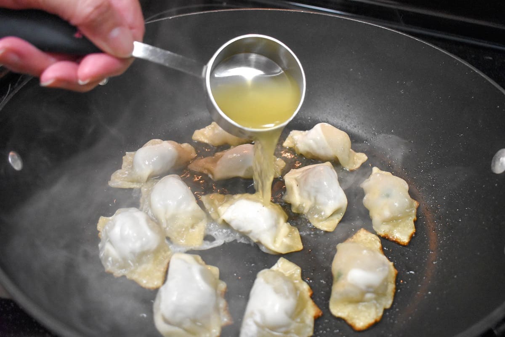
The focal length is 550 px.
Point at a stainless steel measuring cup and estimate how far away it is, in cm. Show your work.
Pixel: (254, 61)
Opposite edges: (133, 55), (304, 78)
Apparent size = sqrt((304 - 133)^2 + (78 - 55)^2) = 173 px
True size: about 10.5 cm
Distance = focal length * true size / apparent size = 550 * 10.5 / 173 = 33.4 cm
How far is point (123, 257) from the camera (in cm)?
32.3
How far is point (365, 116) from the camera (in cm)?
41.3
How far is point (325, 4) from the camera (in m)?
0.45
